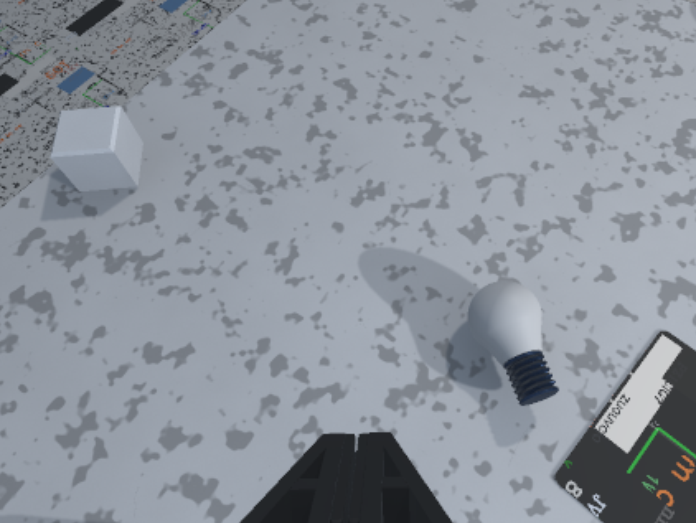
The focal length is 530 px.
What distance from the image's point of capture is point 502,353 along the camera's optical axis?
20.5cm

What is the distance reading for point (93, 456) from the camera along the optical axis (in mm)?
218

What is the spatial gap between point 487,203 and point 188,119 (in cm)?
16.9

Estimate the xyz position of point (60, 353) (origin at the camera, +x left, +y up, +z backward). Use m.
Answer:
(0.125, -0.041, -0.242)

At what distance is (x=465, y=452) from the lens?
20.6 centimetres

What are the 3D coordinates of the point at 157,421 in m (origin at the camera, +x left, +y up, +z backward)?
(0.078, -0.066, -0.223)

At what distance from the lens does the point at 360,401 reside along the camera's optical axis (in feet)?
0.723

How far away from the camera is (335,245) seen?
259 millimetres

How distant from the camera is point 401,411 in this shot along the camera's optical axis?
217 mm

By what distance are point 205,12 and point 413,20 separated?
4.476 ft

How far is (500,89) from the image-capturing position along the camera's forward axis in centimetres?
30.2

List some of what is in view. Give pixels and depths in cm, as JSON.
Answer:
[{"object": "card", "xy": [667, 451], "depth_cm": 19.9}, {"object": "bulb", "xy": [513, 337], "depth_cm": 20.2}, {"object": "block", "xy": [98, 149], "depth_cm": 26.0}]

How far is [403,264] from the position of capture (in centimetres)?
25.1
